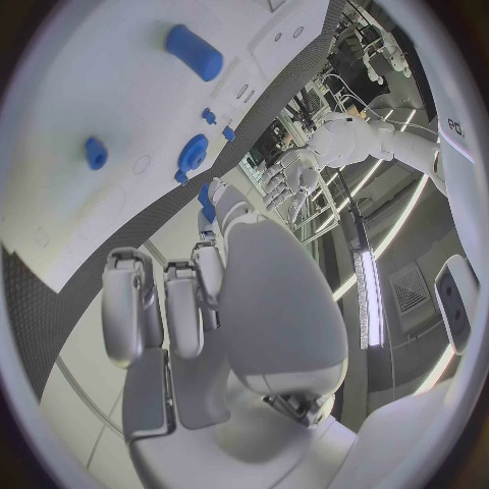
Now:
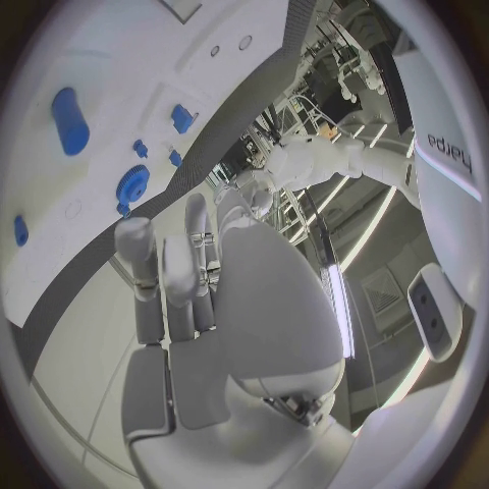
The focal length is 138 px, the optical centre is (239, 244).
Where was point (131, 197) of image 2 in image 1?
[193, 164]
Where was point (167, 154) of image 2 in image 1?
[223, 127]
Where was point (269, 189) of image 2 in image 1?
[313, 168]
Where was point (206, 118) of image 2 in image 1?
[256, 97]
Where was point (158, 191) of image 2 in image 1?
[207, 166]
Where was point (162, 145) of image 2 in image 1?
[222, 117]
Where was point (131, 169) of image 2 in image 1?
[194, 137]
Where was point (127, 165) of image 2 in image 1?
[193, 132]
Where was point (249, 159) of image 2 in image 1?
[278, 144]
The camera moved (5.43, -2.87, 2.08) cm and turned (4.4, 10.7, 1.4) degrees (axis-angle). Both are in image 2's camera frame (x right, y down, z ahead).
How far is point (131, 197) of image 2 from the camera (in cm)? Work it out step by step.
Same point in image 1: (193, 164)
Lens distortion: too large to triangulate
Estimated depth ≈ 17.7 cm
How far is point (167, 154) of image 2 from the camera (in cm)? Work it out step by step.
Same point in image 1: (223, 127)
Lens distortion: too large to triangulate
Estimated depth ≈ 22.5 cm
